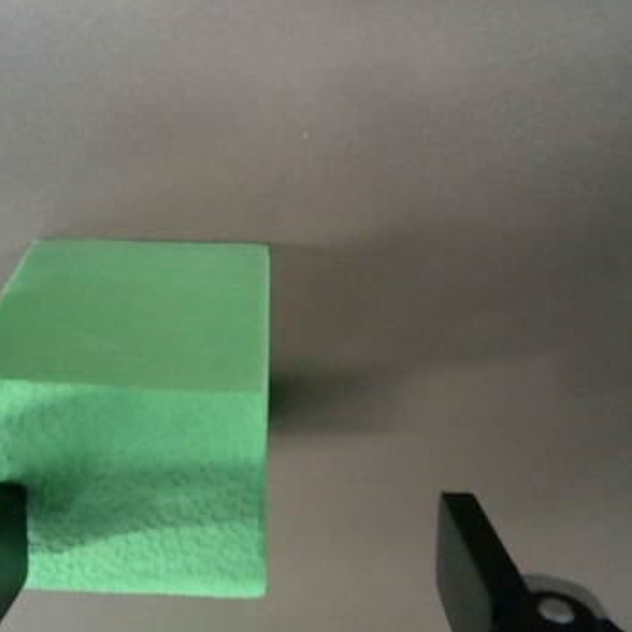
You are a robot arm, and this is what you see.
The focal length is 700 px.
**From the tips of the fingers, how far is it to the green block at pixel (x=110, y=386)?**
approx. 2.2 in

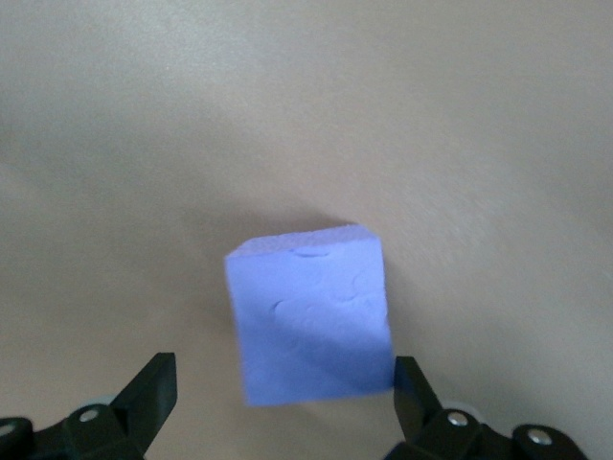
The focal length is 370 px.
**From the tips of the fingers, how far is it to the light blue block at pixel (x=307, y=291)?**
approx. 2.2 in

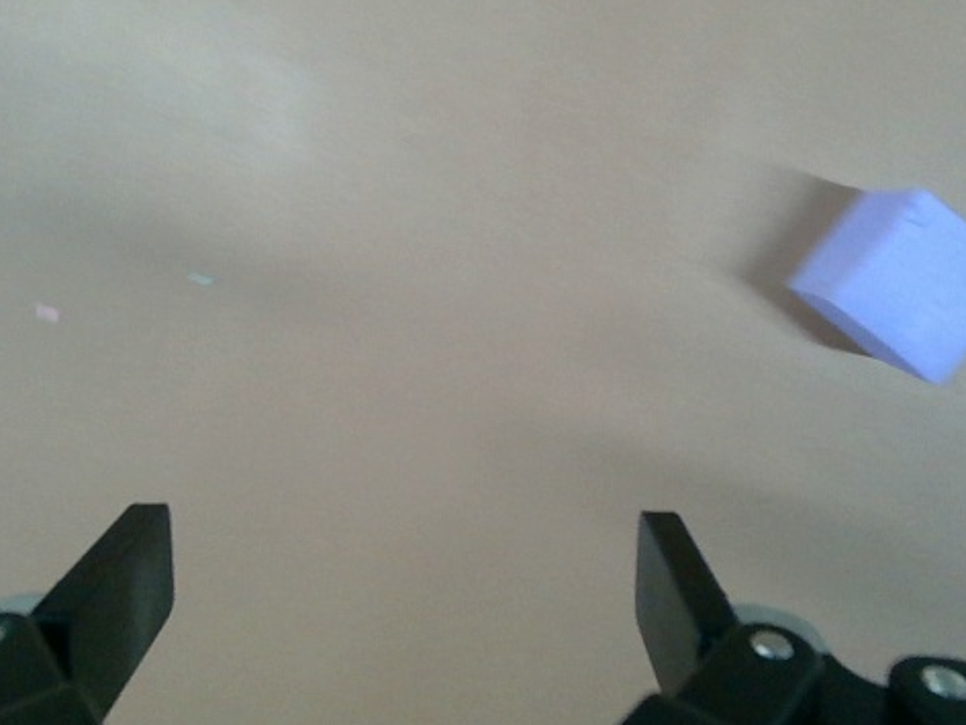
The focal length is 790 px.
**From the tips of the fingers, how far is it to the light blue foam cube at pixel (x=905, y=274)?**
approx. 10.6 in

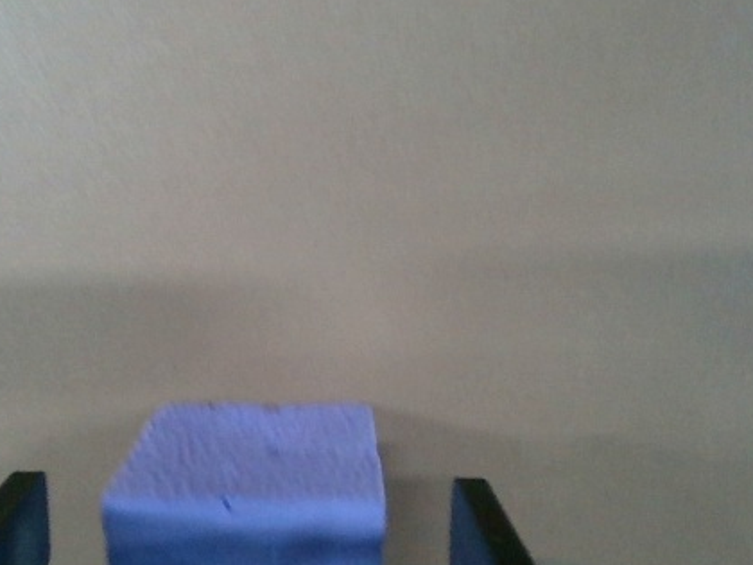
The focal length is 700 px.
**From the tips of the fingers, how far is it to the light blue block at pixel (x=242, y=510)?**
approx. 1.6 in

